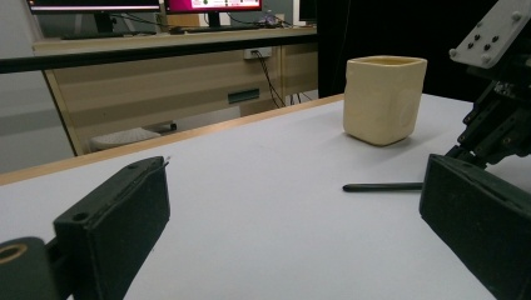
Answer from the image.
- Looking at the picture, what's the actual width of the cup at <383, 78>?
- Approximately 9.8 centimetres
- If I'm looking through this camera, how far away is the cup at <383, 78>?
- Approximately 33.0 centimetres
